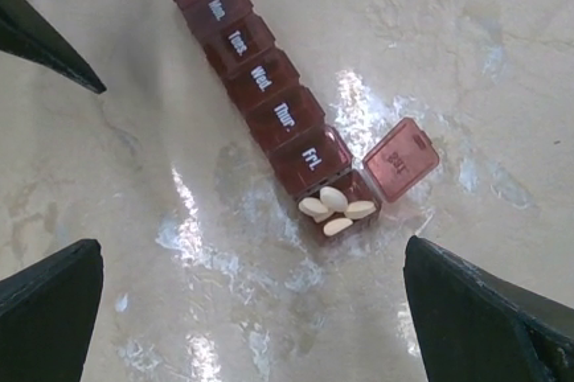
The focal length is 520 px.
### Give the distance from the end effector fingertips to the white pill at (332, 198).
It measures 126 mm.

